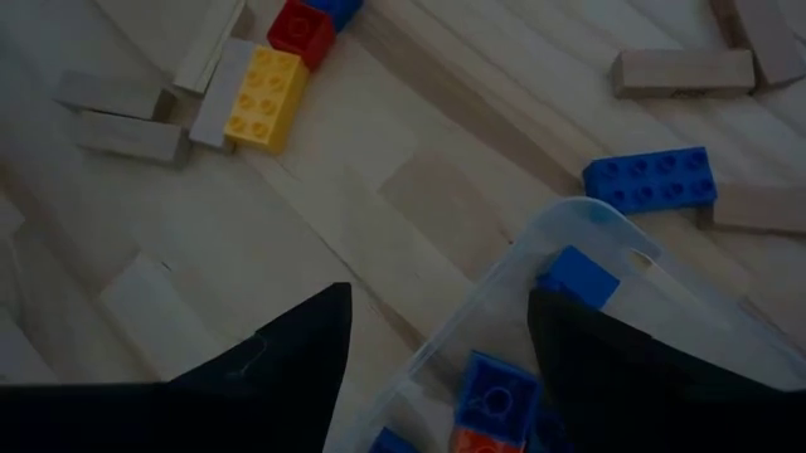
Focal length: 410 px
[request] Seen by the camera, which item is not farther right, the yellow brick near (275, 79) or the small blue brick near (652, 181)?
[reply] The yellow brick
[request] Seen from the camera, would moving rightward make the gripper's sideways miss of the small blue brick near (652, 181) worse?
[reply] No
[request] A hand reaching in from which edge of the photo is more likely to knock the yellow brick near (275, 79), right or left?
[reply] Left
